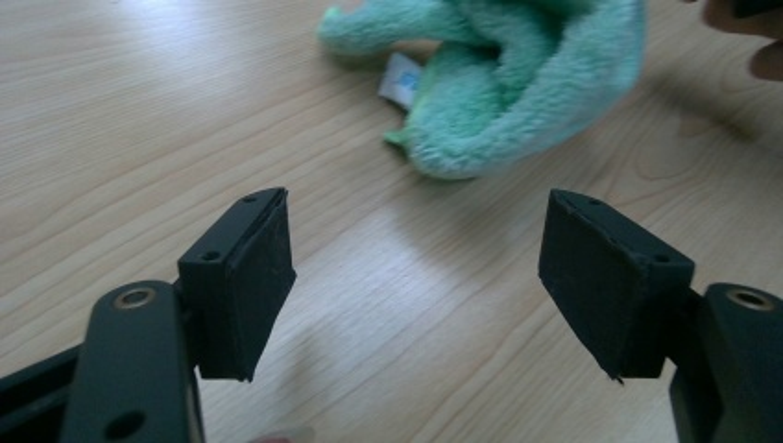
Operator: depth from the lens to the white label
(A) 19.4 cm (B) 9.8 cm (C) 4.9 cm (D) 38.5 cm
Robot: A
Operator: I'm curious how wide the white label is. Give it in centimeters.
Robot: 1.6 cm
